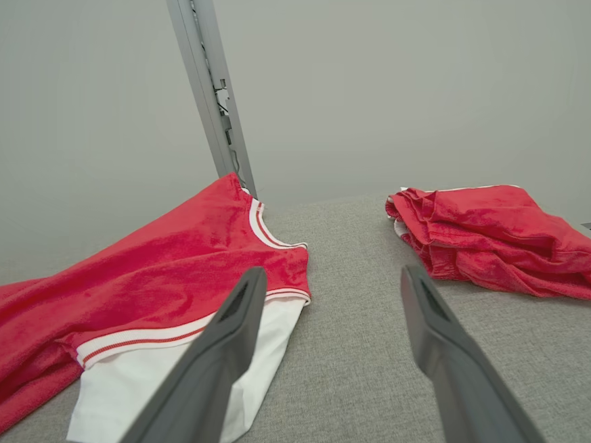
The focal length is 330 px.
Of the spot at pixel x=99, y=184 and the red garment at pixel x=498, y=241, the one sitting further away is the spot at pixel x=99, y=184.
